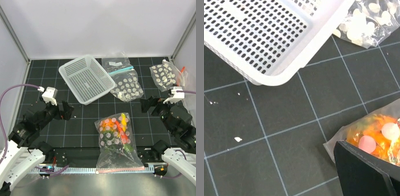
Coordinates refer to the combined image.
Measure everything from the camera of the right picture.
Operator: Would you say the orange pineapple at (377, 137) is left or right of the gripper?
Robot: right
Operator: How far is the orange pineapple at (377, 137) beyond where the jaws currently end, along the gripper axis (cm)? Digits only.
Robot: 10.5
